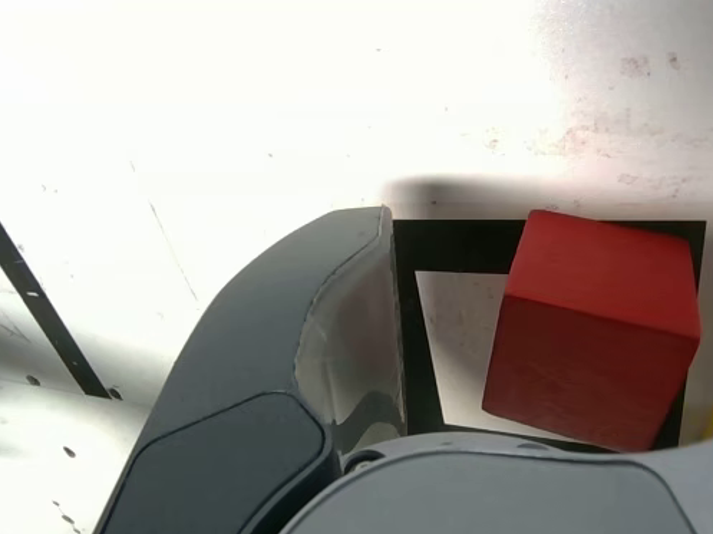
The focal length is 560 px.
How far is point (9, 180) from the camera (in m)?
0.223
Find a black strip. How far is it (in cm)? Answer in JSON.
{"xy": [32, 299], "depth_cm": 26.8}
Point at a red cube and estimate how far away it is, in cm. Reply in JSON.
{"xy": [596, 343], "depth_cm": 11.7}
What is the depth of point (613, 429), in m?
0.127
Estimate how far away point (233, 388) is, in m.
0.078
